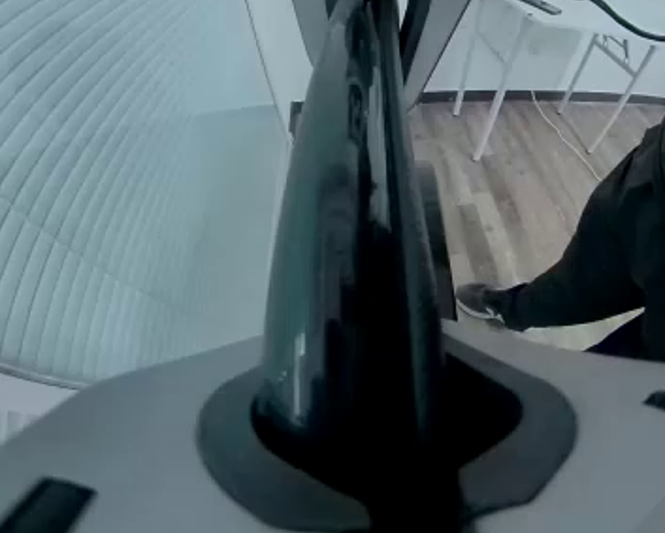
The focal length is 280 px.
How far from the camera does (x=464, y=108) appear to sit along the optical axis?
4.667ft

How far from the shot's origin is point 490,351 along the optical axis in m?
0.078

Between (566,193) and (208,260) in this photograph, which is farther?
(566,193)

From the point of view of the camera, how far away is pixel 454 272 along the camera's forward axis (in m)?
1.144

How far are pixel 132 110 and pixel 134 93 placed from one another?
0.031m

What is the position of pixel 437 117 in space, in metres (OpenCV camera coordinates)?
(0.617, -0.861, 1.431)

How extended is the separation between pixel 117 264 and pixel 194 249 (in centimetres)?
22.6

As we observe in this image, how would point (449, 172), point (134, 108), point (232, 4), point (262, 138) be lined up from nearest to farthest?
1. point (134, 108)
2. point (232, 4)
3. point (262, 138)
4. point (449, 172)

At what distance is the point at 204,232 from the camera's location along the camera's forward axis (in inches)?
25.79

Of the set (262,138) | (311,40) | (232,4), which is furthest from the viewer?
(262,138)

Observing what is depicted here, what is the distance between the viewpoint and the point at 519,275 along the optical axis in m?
1.084

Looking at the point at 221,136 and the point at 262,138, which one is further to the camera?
the point at 262,138

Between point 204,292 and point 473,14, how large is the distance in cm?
157.5

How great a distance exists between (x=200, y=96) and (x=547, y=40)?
177.2 centimetres

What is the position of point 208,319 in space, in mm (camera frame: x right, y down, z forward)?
(-284, 128, 665)

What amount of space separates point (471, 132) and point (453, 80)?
0.341m

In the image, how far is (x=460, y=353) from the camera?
0.078 m

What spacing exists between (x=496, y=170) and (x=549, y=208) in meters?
0.337

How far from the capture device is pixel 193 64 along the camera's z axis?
52.7cm

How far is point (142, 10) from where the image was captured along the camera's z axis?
1.109 ft

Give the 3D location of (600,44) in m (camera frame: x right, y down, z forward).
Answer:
(1.425, -1.092, 0.785)

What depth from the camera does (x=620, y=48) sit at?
2.387ft

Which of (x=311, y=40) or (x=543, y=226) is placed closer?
(x=311, y=40)
